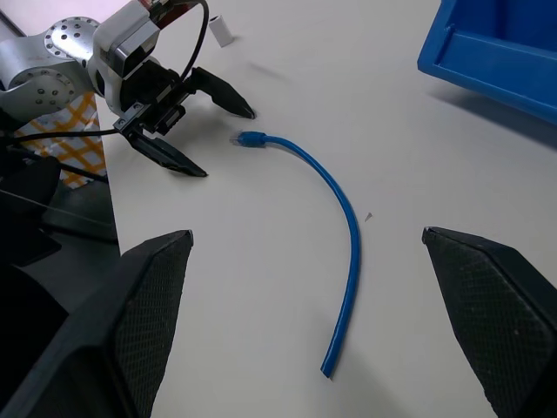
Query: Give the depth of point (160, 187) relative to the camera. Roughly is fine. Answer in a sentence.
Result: The camera is 326 millimetres from point (160, 187).
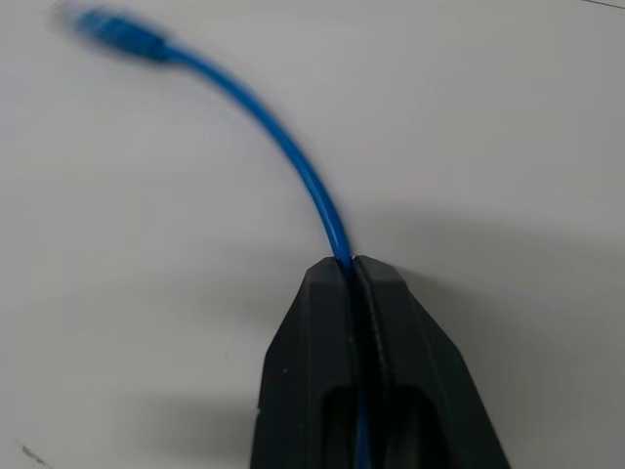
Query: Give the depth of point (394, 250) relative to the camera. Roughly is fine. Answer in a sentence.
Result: The camera is 98 millimetres from point (394, 250).
